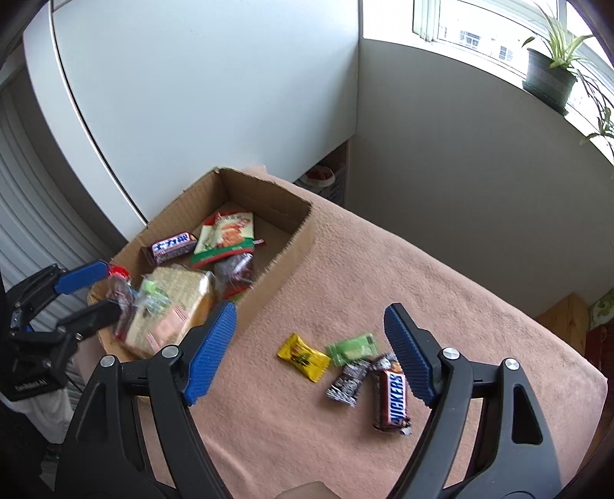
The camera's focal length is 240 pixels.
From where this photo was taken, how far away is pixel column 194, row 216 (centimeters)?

I'd say 29.8cm.

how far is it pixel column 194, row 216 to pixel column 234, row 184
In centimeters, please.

7.1cm or so.

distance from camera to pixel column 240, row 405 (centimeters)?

That's 17.8cm.

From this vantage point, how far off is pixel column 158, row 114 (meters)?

Estimated at 0.226m.

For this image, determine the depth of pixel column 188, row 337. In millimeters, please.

Depth: 80mm.

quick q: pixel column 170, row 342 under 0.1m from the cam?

No

